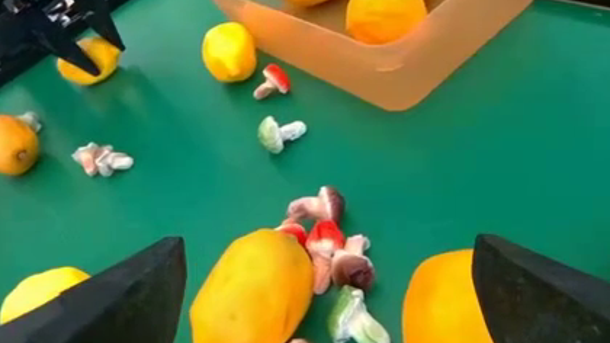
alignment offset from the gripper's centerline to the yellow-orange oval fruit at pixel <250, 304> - 0.030 m left; 0.085 m down
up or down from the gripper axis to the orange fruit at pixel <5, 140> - down
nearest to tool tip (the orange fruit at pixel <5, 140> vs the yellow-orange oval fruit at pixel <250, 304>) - the yellow-orange oval fruit
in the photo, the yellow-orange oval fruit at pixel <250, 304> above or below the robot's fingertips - below
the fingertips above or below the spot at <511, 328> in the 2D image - above
